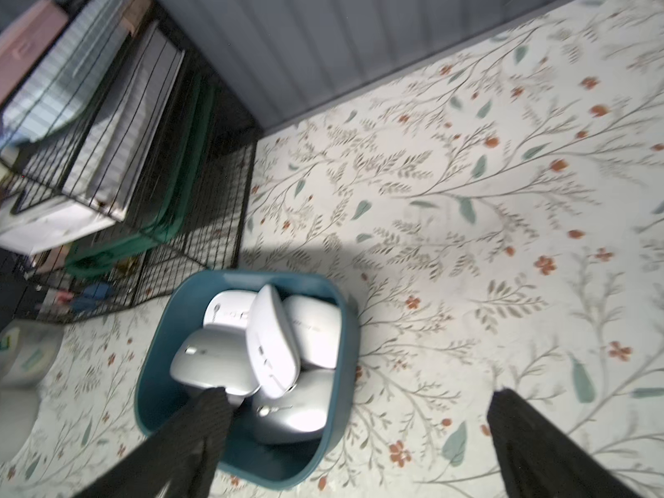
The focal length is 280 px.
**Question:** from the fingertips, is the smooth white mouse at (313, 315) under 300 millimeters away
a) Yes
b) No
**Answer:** a)

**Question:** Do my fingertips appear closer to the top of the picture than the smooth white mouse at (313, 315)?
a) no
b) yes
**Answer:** a)

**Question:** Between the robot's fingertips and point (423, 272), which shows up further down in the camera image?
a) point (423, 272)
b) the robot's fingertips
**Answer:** b)

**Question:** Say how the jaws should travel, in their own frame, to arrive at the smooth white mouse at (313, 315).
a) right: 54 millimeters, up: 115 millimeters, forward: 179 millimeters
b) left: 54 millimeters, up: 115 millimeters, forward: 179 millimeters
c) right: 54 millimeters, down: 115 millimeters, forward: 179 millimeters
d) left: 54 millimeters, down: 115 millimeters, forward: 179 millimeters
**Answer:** d)

